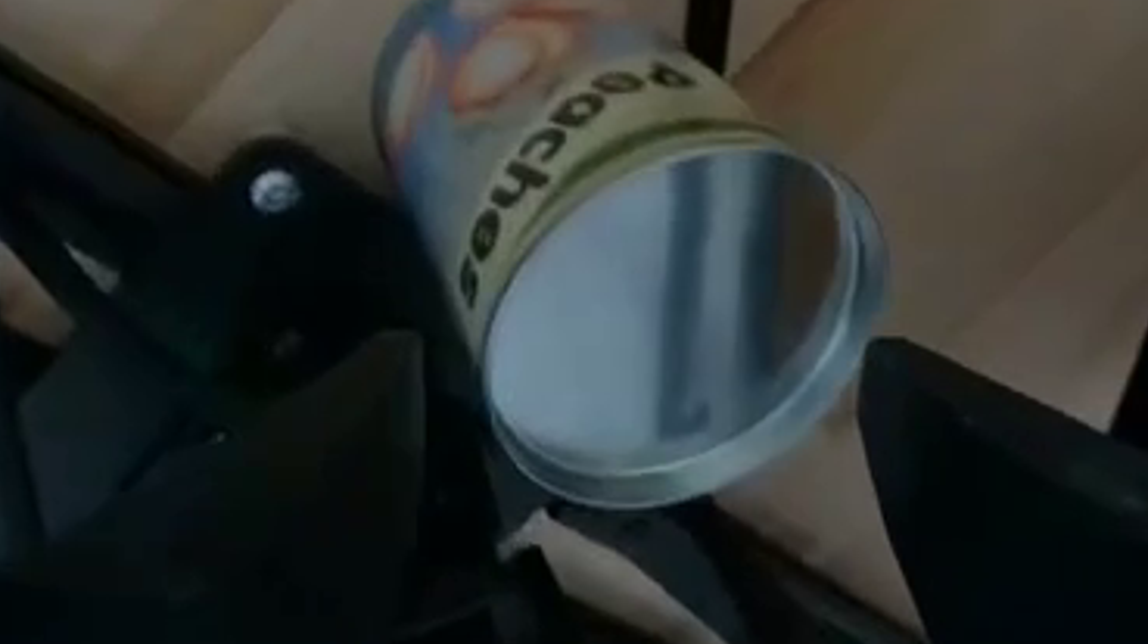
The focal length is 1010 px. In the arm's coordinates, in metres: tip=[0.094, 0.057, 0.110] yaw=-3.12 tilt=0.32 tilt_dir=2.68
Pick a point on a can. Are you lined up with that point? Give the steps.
Can: at (661, 253)
Where the gripper would land: (553, 203)
Error right in the image ≈ 0.017 m
Error up in the image ≈ -0.012 m
Image right, in the arm's axes = (cos(yaw), sin(yaw)) = (cos(-3.12), sin(-3.12)) = (-1.000, -0.022)
Image up, in the arm's axes = (-sin(yaw), cos(yaw)) = (0.022, -1.000)
Move = error right × image right + error up × image up = 0.017 × (-1.000, -0.022) + (-0.012) × (0.022, -1.000) = (-0.017, 0.012) m
Goal = tip + move = (0.094, 0.057) + (-0.017, 0.012) = (0.077, 0.069) m
Length of the move = √((-0.017)² + 0.012²) = 0.021 m
Lined up (within 0.02 m)? 0.021 ≥ 0.02, so no
